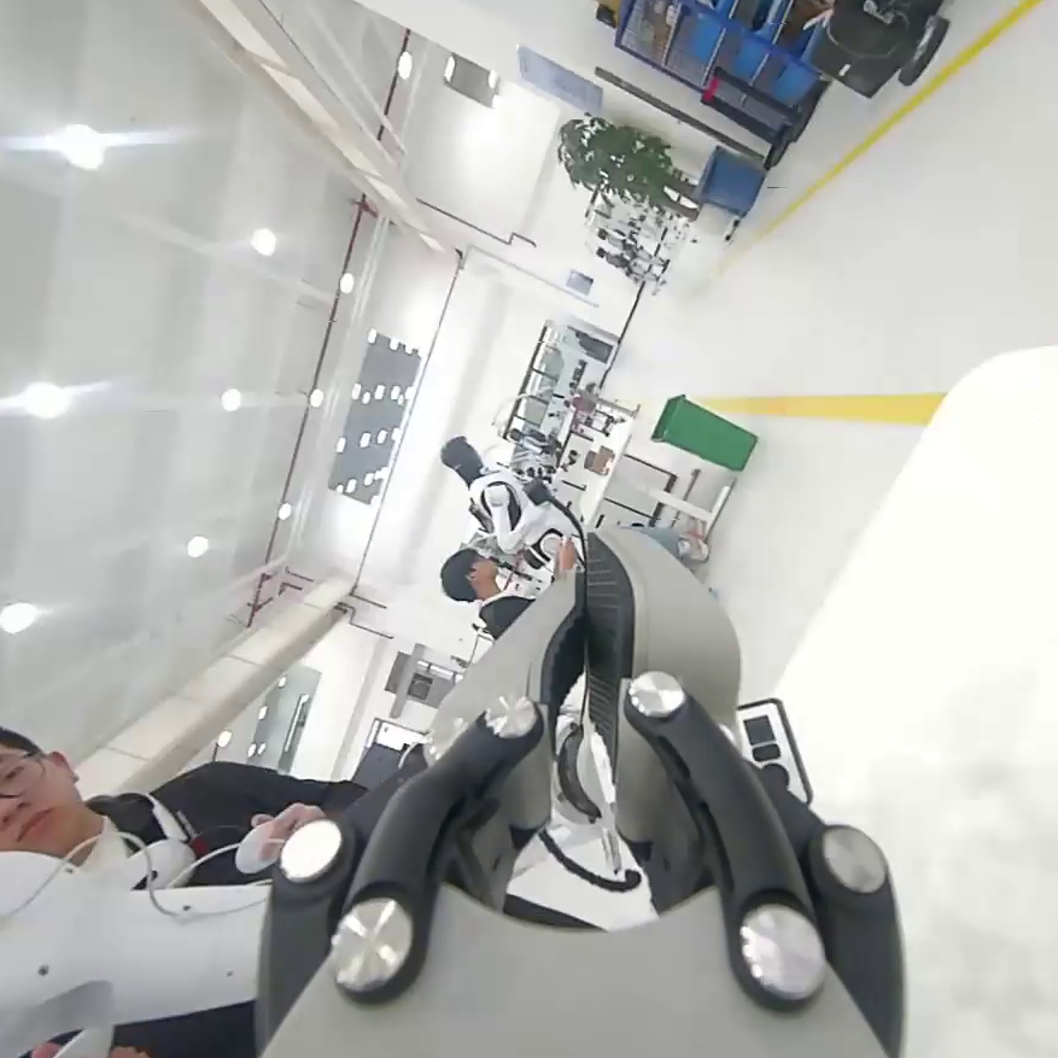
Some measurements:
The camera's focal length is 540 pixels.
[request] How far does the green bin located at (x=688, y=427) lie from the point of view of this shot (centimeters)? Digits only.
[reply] 264
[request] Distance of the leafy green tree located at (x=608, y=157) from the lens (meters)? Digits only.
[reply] 4.67
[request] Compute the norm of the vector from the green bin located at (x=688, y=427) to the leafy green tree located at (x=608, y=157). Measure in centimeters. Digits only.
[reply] 353
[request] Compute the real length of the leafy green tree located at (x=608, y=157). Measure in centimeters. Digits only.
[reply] 118
